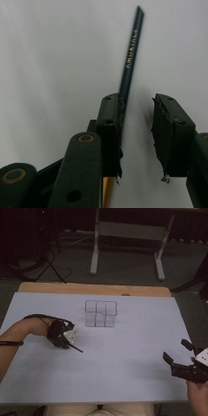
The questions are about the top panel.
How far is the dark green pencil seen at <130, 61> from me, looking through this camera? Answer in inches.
Approx. 4.7 inches

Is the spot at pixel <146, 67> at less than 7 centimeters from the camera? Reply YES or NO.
NO

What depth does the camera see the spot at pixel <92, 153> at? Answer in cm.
Approx. 6.4 centimeters

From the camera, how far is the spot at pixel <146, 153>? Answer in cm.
Approx. 12.4 centimeters

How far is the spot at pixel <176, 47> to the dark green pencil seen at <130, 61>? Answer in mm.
Approx. 29 millimeters

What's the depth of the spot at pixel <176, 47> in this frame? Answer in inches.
Approx. 4.4 inches

